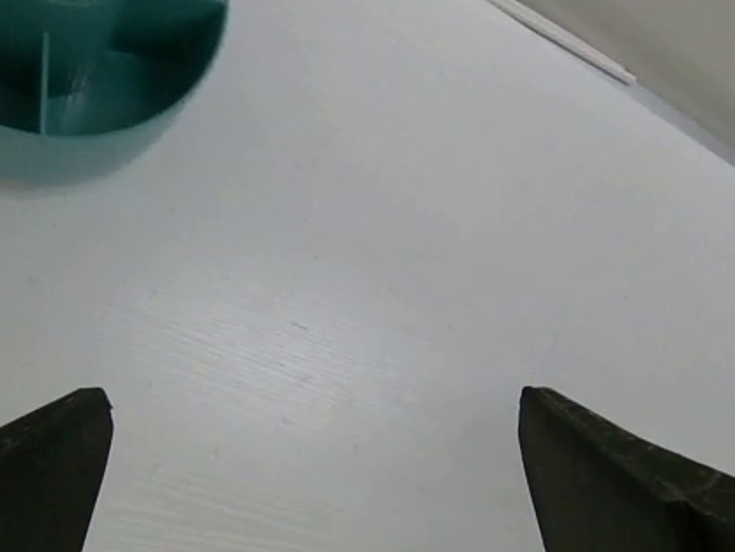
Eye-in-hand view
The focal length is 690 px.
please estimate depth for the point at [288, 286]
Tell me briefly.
Along the camera's viewing axis, the point at [288, 286] is 41.0 cm out.
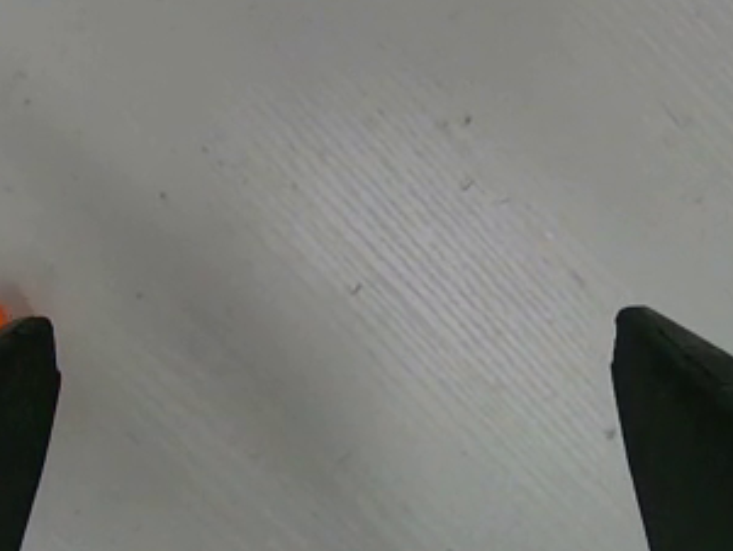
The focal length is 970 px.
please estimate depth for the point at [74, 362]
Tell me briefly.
Along the camera's viewing axis, the point at [74, 362] is 26.5 cm out.
